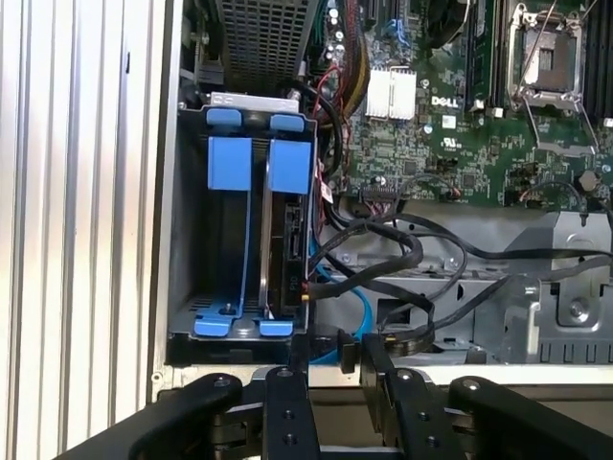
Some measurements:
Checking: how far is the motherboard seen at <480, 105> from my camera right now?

Roughly 33.1 cm.

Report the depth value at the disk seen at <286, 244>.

Roughly 19.5 cm.

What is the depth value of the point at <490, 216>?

Roughly 36.8 cm.

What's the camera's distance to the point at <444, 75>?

Roughly 34.6 cm.

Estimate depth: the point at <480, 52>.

Roughly 33.3 cm.

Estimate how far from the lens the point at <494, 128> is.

Roughly 35.5 cm.

